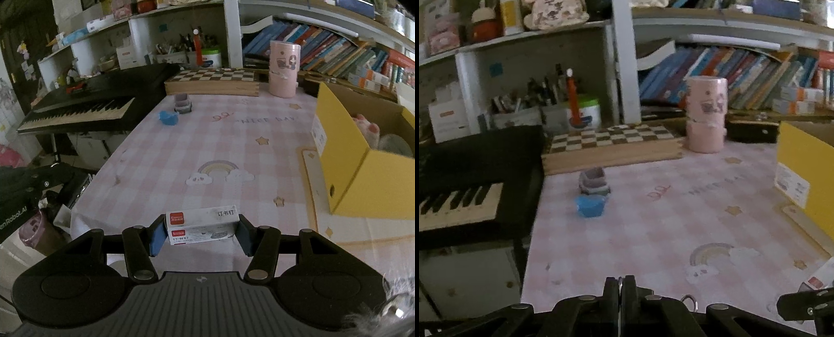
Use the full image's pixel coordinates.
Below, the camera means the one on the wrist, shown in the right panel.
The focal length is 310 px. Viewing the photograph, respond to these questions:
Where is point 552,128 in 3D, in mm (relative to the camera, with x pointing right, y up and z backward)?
(-213, 120, -868)

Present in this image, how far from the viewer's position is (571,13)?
2.034ft

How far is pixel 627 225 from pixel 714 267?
140 mm

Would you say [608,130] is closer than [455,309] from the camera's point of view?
Yes

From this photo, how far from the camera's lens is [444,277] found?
895 millimetres

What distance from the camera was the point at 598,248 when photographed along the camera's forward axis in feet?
1.238

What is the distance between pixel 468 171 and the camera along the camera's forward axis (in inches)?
22.82

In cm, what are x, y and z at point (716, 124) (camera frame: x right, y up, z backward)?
(19.2, 9.7, -63.5)

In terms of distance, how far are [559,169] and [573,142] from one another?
0.072 m

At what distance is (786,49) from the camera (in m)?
0.858

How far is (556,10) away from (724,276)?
0.619 metres

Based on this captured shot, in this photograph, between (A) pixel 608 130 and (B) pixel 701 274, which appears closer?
(B) pixel 701 274

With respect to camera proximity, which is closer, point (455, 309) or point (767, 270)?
point (767, 270)

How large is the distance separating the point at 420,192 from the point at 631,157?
1.471ft

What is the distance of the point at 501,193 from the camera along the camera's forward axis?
0.502 m

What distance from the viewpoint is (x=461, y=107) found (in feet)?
2.452

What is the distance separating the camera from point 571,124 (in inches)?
30.69
